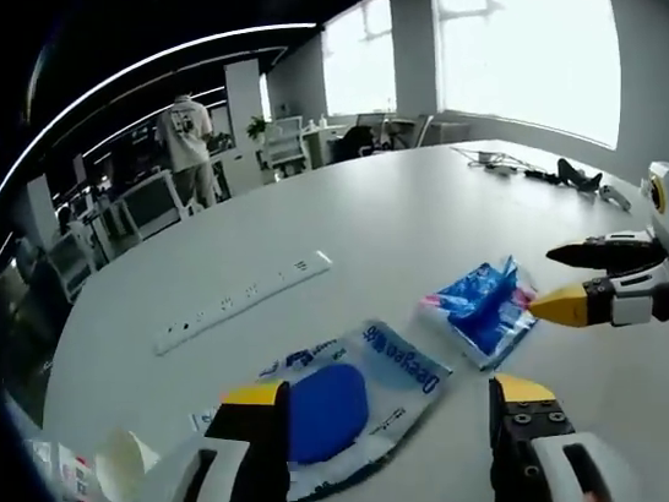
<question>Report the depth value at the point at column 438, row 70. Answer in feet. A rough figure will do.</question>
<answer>Depth: 6 ft.</answer>
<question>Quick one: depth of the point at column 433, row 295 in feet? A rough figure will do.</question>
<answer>The camera is 1 ft from the point at column 433, row 295.</answer>
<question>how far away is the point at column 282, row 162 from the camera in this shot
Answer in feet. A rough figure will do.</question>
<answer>Around 10 ft.</answer>
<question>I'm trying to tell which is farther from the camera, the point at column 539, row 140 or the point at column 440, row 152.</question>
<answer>The point at column 539, row 140 is the farther one.</answer>
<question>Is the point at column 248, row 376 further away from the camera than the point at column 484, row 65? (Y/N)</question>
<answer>N</answer>
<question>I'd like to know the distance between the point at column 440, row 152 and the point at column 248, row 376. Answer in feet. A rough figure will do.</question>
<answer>They're about 4 ft apart.</answer>
